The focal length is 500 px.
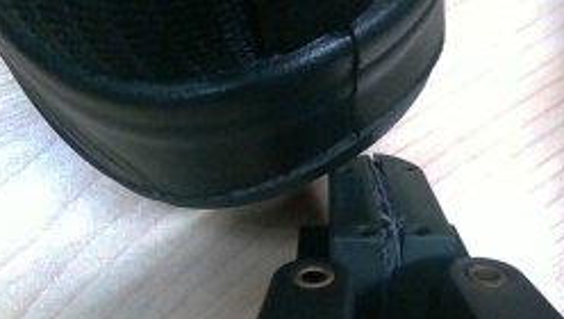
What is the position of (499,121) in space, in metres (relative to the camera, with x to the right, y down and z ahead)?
(0.055, -0.010, 0.122)

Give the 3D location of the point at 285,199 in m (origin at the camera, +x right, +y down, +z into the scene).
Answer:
(0.001, 0.010, 0.118)

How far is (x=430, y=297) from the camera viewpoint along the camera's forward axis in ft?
0.257

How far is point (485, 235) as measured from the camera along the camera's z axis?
0.116 metres

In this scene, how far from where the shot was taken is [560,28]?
12.8 cm

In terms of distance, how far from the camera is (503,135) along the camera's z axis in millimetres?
121

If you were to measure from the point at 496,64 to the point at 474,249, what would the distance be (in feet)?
0.159

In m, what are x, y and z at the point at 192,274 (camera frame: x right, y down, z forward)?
(-0.020, 0.026, 0.113)

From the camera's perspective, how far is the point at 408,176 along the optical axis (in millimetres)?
92

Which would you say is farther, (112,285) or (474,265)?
(112,285)

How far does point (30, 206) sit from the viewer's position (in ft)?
0.381

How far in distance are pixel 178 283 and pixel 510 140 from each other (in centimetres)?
8.8

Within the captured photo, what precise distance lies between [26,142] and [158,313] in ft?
0.164

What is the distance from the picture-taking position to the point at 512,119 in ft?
0.401

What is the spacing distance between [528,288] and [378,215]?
0.086 ft

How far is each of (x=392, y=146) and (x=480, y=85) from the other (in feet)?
0.096

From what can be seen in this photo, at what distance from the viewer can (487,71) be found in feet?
0.410

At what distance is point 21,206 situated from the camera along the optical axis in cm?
11.6

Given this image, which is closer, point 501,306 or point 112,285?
point 501,306

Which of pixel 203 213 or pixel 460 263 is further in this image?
pixel 203 213
